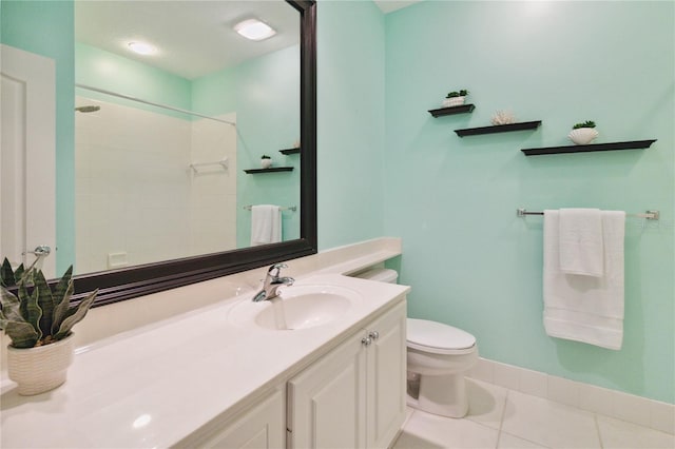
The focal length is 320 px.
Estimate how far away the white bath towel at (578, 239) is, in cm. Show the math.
Edge pixels: (581, 208), (581, 275)
Actual span ≈ 35.0 cm
Apparent span = 275 - 208 = 67 px
Depth = focal length · actual span / apparent span = 320 · 35.0 / 67 = 167.2 cm
